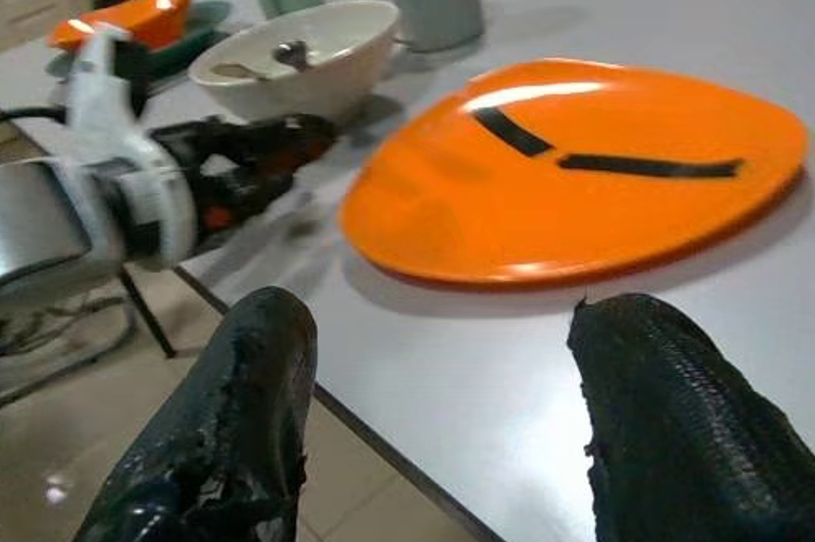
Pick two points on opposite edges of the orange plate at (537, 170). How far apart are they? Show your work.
Actual size: about 22.3 cm
Opposite edges: (357, 178), (802, 160)
Apparent size = sqrt((802 - 357)^2 + (178 - 160)^2) = 445 px
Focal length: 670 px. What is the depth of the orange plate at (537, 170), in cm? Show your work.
Depth = focal length * actual size / apparent size = 670 * 22.3 / 445 = 33.6 cm
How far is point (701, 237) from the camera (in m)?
0.276
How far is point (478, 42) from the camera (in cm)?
54.8
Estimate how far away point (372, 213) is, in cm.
36.1
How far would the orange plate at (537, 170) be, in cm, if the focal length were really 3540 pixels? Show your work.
Depth = focal length * actual size / apparent size = 3540 * 22.3 / 445 = 177.4 cm
